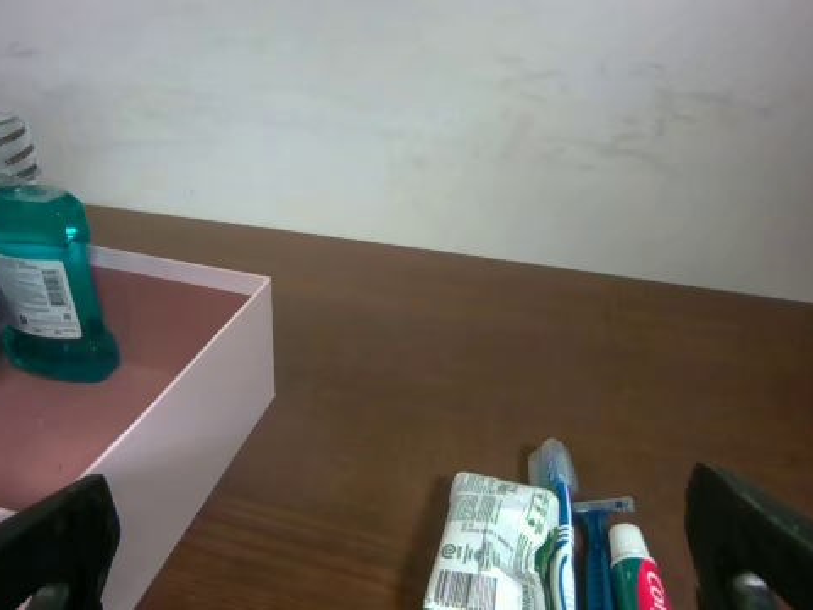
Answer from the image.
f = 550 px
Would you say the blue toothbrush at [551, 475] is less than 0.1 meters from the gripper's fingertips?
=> no
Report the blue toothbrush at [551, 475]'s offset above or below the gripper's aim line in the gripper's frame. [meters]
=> down: 0.148
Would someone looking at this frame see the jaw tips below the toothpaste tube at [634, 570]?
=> no
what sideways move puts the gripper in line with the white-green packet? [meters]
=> right: 0.051
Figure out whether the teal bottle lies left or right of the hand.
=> left
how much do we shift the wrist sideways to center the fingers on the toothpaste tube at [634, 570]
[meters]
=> right: 0.119
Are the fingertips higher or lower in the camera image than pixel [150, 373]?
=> lower
